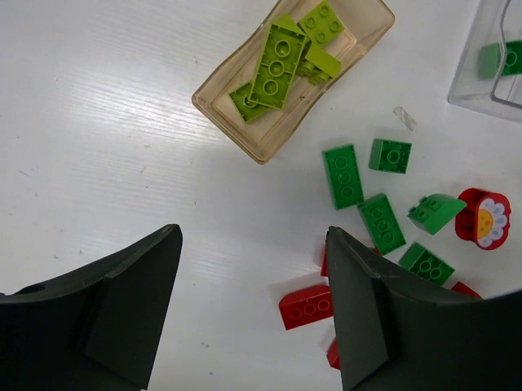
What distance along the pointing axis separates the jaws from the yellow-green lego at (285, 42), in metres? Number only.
0.181
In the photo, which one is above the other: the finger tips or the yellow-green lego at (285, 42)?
the yellow-green lego at (285, 42)
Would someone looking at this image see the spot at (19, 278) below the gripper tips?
yes
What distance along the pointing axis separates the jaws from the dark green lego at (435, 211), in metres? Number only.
0.117
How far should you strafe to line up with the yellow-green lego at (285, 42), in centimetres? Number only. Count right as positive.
2.5
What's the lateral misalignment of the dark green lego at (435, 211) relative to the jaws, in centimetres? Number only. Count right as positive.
18.5
